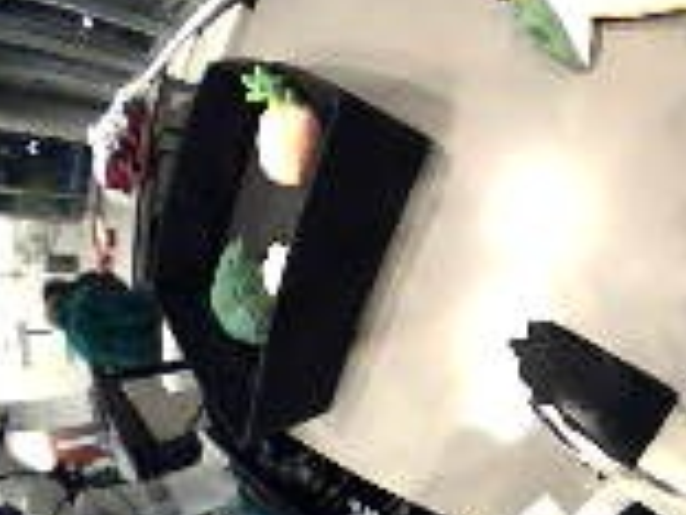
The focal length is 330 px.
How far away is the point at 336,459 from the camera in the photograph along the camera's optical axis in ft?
1.518

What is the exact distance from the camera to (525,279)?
268 mm

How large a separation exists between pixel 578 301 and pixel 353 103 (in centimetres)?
25.7

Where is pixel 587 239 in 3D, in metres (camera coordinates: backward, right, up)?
(-0.226, 0.202, 0.015)

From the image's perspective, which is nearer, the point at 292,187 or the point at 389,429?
the point at 389,429

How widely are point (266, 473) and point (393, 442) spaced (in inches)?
13.67

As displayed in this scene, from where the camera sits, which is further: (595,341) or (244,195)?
(244,195)

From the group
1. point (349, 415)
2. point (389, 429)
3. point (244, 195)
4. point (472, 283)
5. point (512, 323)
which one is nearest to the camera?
point (512, 323)

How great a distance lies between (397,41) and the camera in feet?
1.289

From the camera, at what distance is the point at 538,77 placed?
0.258 m

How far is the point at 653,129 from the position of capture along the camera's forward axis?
181 mm

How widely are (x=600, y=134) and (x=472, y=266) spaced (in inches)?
6.98

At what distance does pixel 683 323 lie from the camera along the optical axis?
0.163 meters

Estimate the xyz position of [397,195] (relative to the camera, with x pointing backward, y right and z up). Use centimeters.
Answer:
(-35.2, 5.6, 6.6)

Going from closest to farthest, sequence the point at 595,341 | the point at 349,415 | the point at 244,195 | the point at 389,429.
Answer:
the point at 595,341 → the point at 389,429 → the point at 349,415 → the point at 244,195

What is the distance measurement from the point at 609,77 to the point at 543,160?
0.346ft

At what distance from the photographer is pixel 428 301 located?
0.346 meters

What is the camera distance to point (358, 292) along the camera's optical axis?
0.385 meters

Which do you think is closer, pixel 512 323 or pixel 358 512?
pixel 512 323

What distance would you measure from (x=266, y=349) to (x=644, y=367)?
0.342 m

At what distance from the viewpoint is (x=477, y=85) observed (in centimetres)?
30.8

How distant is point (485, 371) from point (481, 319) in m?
0.054

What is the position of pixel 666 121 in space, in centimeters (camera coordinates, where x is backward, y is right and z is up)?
(-17.2, 25.7, 12.1)
